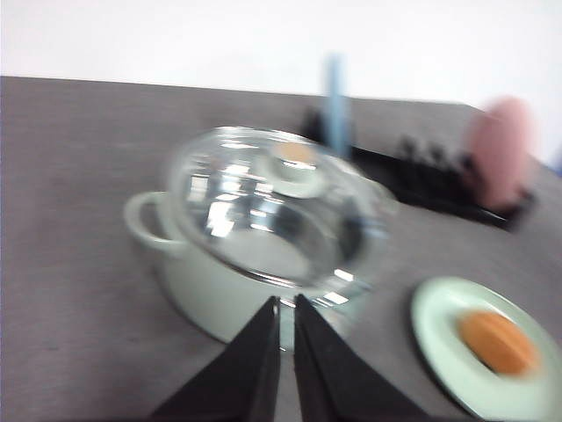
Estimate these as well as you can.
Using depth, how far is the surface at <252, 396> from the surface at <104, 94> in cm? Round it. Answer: 77 cm
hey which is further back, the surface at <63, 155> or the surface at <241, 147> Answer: the surface at <63, 155>
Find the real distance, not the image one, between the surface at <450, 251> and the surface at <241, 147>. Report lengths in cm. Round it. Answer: 40 cm
